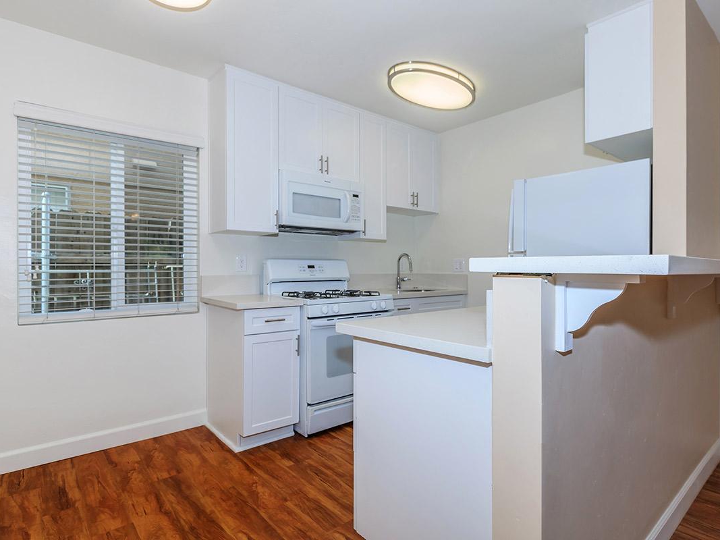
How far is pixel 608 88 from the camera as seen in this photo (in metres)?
2.20

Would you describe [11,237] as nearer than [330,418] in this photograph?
Yes

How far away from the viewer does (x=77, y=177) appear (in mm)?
2417

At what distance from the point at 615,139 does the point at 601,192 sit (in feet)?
1.83

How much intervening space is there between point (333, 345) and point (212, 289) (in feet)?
3.10

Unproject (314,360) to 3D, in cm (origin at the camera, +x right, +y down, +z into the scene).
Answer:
(-30, 59, 272)

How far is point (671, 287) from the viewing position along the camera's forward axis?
1679mm

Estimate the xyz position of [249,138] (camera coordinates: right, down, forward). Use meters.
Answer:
(-0.74, -0.88, 2.76)

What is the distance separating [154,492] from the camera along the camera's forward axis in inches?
78.8

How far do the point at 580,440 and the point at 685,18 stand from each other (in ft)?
6.52

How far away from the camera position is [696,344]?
215 cm

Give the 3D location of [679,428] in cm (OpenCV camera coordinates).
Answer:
(144, 71, 191)

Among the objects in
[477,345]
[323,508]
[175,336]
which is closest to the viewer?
[477,345]

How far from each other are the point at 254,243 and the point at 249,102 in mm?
990

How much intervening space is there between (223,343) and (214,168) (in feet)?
3.89

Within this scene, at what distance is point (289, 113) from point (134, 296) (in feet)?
5.36

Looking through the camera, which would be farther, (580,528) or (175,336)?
(175,336)

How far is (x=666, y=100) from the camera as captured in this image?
77.2 inches

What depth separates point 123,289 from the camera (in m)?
2.60

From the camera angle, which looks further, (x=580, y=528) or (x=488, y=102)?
(x=488, y=102)

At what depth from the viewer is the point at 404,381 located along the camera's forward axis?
137cm

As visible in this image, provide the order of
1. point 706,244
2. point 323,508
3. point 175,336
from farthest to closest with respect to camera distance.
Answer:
point 175,336 → point 706,244 → point 323,508

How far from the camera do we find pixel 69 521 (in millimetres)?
1761
